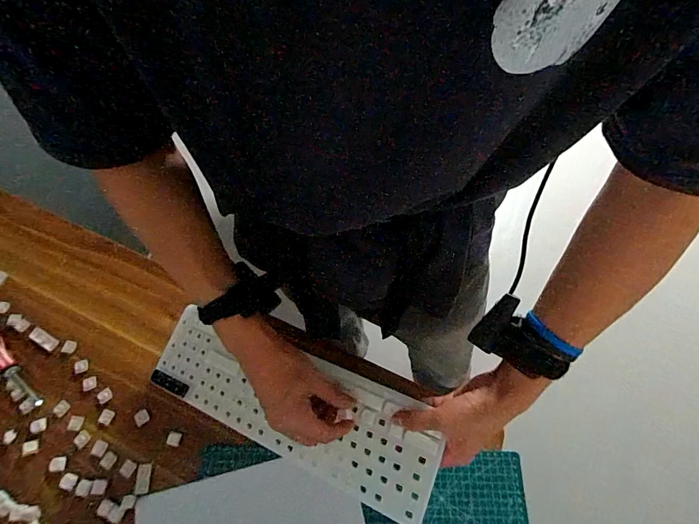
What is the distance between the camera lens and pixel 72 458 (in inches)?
21.71

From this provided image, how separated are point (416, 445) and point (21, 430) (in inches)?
23.03

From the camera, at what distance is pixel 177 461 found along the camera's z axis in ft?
1.800

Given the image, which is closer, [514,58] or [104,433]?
[514,58]

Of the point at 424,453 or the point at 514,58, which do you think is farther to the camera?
the point at 424,453

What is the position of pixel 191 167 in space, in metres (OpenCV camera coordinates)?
(-0.156, -0.093, 0.376)

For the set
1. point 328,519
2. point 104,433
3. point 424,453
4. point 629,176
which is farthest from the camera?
point 104,433

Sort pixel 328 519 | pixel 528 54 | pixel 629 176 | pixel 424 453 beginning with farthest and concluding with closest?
pixel 328 519 → pixel 424 453 → pixel 629 176 → pixel 528 54

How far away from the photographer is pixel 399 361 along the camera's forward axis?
0.943 meters

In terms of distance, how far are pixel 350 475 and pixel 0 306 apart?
0.665m

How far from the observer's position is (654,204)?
1.076ft

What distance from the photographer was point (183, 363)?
58.1 centimetres

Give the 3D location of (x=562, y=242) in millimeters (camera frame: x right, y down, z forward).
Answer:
(216, -20, 387)

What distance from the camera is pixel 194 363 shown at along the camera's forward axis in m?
0.574

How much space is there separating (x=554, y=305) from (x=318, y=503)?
0.397 meters

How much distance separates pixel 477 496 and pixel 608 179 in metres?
0.433

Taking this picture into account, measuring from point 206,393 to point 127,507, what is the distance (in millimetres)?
178

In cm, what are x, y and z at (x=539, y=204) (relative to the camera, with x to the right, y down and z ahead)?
(20.7, -6.2, 41.4)

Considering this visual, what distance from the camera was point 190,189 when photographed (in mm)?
388

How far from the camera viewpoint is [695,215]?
0.306 metres

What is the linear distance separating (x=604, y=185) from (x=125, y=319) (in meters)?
0.710

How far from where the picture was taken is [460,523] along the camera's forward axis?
0.509 meters
